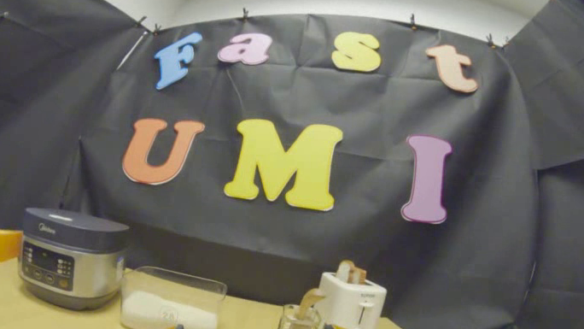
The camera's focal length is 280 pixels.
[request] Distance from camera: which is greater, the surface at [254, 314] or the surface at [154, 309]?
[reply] the surface at [254, 314]
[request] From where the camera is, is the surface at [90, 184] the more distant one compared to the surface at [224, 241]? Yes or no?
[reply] yes
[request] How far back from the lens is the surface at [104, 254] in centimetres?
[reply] 44.4 cm
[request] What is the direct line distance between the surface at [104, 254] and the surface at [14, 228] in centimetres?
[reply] 68.2 cm
